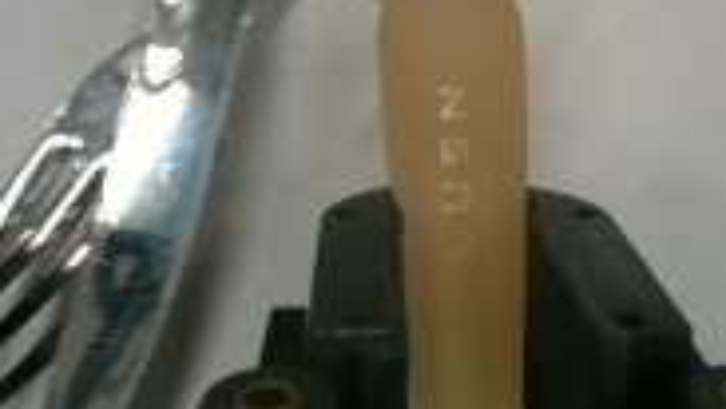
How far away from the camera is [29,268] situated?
122mm

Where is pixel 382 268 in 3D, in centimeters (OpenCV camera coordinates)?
(0.2, 0.6, 8.0)

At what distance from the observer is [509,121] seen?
85mm

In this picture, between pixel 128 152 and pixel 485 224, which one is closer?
pixel 485 224

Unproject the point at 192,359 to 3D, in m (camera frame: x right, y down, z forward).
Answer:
(-0.024, 0.022, 0.121)

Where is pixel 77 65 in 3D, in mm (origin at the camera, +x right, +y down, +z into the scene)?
(-42, -21, 130)

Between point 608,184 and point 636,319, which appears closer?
point 636,319

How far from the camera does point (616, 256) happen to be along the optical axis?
0.082 metres

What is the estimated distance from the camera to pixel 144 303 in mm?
113

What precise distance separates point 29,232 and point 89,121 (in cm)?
1.8

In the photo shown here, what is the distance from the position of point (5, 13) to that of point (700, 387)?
11.1 centimetres

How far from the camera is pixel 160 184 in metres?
0.117

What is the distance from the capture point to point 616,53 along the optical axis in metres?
0.131

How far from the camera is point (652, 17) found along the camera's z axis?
0.434 ft

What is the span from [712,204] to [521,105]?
2.17 inches

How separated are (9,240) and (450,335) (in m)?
0.071

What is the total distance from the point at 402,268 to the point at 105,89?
2.55 inches

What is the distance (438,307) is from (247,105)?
5.7 centimetres

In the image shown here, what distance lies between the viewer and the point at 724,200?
0.127 meters

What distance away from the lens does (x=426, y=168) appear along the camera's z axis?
8.3cm

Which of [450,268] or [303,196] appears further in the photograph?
[303,196]
